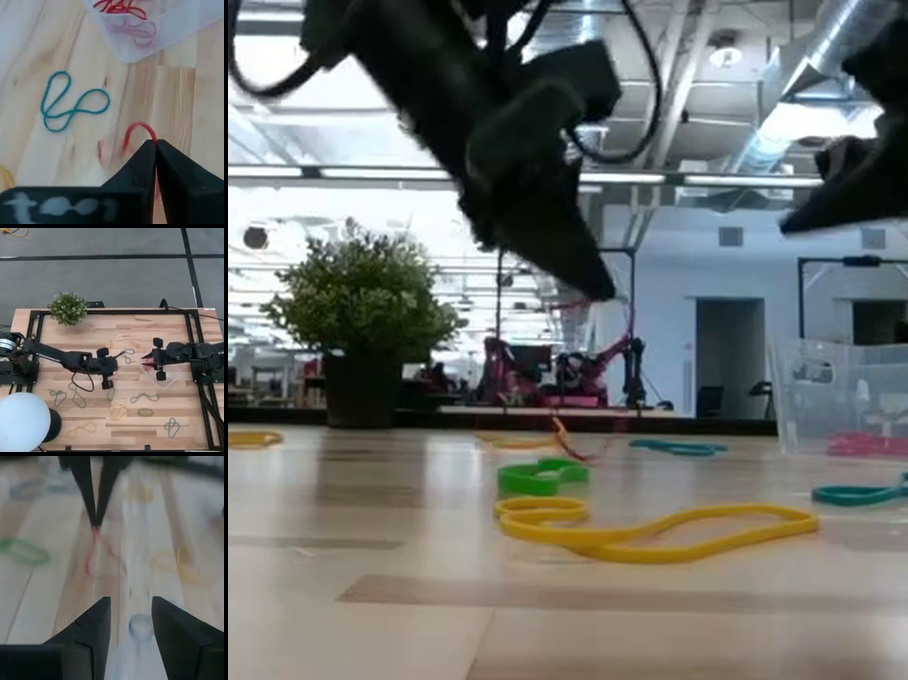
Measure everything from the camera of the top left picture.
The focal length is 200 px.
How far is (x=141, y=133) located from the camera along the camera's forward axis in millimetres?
209

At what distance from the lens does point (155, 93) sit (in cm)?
22.3

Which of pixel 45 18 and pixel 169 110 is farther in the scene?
pixel 45 18

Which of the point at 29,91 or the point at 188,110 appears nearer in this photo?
the point at 188,110

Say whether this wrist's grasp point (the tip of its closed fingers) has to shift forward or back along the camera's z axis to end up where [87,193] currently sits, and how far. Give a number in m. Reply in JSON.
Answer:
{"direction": "back", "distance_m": 0.071}

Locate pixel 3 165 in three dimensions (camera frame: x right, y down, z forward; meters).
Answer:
(-0.116, 0.058, 0.233)

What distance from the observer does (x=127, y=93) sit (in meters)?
0.232

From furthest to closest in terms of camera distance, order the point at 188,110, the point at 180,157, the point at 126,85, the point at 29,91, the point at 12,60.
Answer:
the point at 12,60
the point at 29,91
the point at 126,85
the point at 188,110
the point at 180,157

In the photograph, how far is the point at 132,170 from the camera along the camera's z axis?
0.070m

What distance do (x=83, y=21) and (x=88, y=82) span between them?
0.100 meters

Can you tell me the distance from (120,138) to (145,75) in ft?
0.262

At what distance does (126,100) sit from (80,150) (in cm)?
7.4

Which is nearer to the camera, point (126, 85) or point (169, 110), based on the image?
point (169, 110)

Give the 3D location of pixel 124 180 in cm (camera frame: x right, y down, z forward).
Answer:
(0.4, 2.2, 6.3)

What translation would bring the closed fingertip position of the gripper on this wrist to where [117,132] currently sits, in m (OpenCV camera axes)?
(-0.019, 0.001, 0.109)

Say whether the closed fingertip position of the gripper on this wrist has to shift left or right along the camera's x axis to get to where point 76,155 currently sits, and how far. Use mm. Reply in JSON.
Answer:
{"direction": "left", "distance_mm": 61}

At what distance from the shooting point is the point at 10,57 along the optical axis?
0.294 meters

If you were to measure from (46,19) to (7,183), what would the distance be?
8.91 inches

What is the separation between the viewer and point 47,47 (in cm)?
28.6

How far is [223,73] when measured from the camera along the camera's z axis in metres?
0.212

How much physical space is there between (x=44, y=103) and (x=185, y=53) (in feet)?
0.587

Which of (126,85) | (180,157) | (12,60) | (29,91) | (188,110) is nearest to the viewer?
(180,157)

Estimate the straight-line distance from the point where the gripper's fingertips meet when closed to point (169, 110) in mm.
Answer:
113

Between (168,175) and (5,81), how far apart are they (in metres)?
0.264

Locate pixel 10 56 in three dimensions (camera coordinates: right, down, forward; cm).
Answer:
(-13.7, -7.6, 29.4)

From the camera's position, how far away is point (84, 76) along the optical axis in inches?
10.00

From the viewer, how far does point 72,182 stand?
207 millimetres
